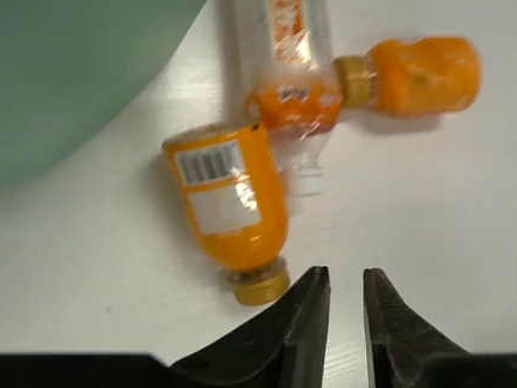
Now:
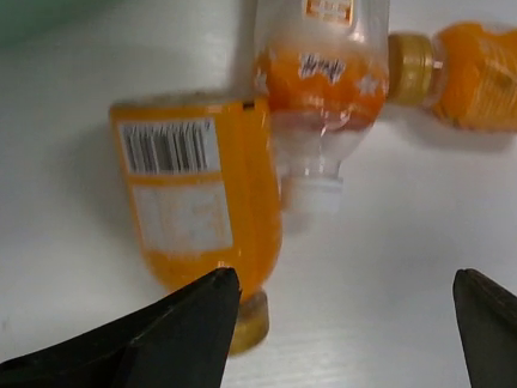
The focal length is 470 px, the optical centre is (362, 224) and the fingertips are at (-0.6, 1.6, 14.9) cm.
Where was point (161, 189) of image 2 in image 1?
[209, 192]
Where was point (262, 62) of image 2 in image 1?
[253, 97]
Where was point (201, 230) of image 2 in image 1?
[240, 214]
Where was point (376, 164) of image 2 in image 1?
[343, 152]
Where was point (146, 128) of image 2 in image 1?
[195, 153]
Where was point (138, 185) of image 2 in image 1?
[192, 191]
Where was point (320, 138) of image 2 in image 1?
[299, 142]
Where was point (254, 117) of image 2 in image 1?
[259, 135]
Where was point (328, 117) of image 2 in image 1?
[305, 127]
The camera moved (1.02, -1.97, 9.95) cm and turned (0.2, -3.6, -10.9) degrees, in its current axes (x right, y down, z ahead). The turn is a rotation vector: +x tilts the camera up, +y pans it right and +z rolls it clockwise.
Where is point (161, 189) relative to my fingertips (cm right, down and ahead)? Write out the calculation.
Same point in image 1: (209, 192)
Lens distortion: small
With the camera's turn undone = (209, 192) rotated by (-0.2, 3.6, 10.9) degrees = (249, 169)
Parallax in x = 249 − 161 = 88 px
Pixels from centre = 249 − 362 = -113 px
Depth = (focal length × move right − pixels from centre × move ahead) ÷ parallax = (470 × 1.02 − (-113) × 9.95) ÷ 88 = (479.4 − (-1124.35)) ÷ 88 = 1603.75 ÷ 88 = 18.2 cm
Right of the camera = (x − centre x) × depth ÷ focal length = (161 − 362) × 18.2 ÷ 470 = -7.8 cm
Down from the camera = (y − centre y) × depth ÷ focal length = (189 − 224) × 18.2 ÷ 470 = -1.4 cm
Offset = (right, down, depth) − fingertips = (-7.8, -1.4, 18.2) − (-0.6, 1.6, 14.9) = (-7.2, -3.0, 3.3) cm
Between the fingers? no
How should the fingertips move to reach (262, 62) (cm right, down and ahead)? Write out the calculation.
Same point in image 1: (253, 97)
Lens distortion: small
With the camera's turn undone = (253, 97) rotated by (-0.2, 3.6, 10.9) degrees = (309, 85)
Parallax in x = 309 − 262 = 47 px
Pixels from centre = 309 − 362 = -53 px
Depth = (focal length × move right − pixels from centre × move ahead) ÷ parallax = (470 × 1.02 − (-53) × 9.95) ÷ 47 = (479.4 − (-527.35)) ÷ 47 = 1006.75 ÷ 47 = 21.4 cm
Right of the camera = (x − centre x) × depth ÷ focal length = (262 − 362) × 21.4 ÷ 470 = -4.6 cm
Down from the camera = (y − centre y) × depth ÷ focal length = (62 − 224) × 21.4 ÷ 470 = -7.4 cm
Offset = (right, down, depth) − fingertips = (-4.6, -7.4, 21.4) − (-0.6, 1.6, 14.9) = (-4.0, -9.0, 6.5) cm
Between the fingers? no
